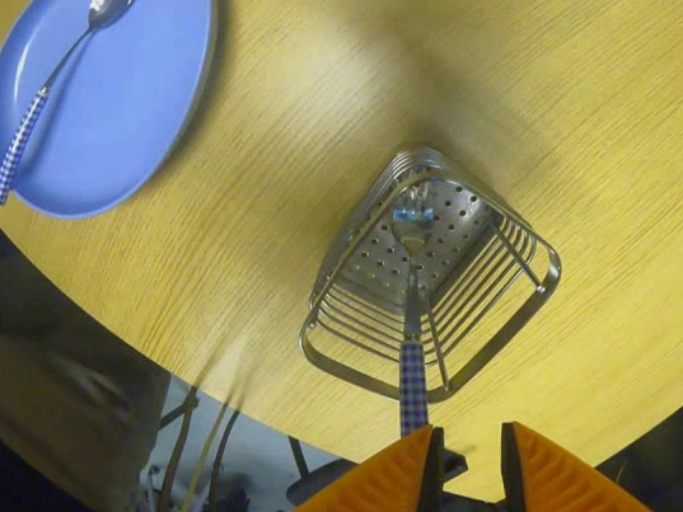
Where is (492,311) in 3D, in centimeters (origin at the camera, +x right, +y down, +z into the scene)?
(10.3, 4.5, 27.2)

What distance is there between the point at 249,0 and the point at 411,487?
0.898 ft

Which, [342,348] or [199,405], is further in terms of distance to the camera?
[199,405]

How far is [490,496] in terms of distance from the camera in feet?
1.259

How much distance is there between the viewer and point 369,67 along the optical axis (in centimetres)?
21.1

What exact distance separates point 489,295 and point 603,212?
0.100 meters

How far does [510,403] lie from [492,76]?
0.944 ft

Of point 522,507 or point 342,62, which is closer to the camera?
point 522,507

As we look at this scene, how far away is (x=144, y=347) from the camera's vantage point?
306 millimetres

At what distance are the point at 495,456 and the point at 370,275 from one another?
26.1cm

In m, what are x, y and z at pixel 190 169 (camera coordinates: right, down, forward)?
(-0.098, -0.060, 0.245)

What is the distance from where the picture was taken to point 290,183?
0.244 m

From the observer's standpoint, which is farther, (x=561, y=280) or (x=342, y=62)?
(x=561, y=280)

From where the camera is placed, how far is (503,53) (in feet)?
0.647

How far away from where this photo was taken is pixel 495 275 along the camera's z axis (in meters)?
0.252

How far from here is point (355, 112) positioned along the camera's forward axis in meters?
0.223

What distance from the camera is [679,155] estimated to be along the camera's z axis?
0.668 feet
